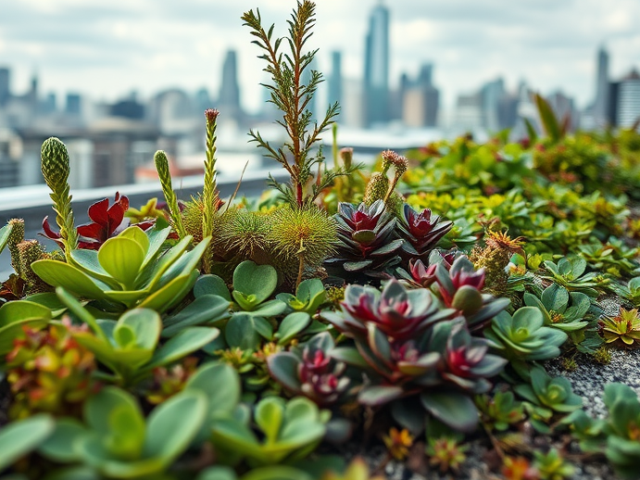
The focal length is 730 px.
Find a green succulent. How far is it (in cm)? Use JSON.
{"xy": [130, 270], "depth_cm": 46.8}
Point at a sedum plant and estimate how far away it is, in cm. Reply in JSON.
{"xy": [128, 434], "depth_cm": 32.4}
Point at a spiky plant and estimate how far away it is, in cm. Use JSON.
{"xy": [294, 106], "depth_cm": 54.3}
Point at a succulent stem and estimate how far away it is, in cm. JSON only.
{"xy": [209, 182], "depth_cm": 49.9}
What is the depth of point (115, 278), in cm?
46.8
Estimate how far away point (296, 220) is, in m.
0.516
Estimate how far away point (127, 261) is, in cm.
46.6
